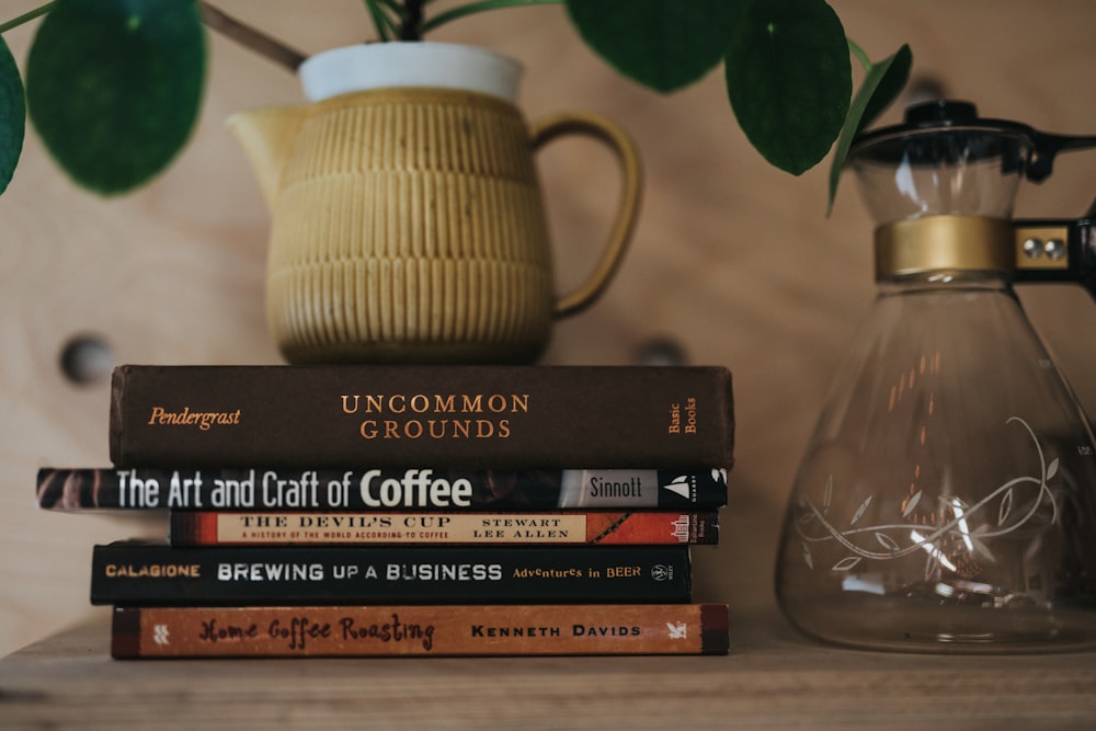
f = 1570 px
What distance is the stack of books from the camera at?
~534 millimetres.
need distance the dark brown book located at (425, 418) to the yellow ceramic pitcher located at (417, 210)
~81 millimetres.
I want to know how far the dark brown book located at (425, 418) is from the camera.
~536 millimetres.
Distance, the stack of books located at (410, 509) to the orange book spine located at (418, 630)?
~41 millimetres.
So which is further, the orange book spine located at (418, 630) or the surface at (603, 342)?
The surface at (603, 342).
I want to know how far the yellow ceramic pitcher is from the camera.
~569 millimetres.
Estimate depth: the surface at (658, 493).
~536 millimetres.
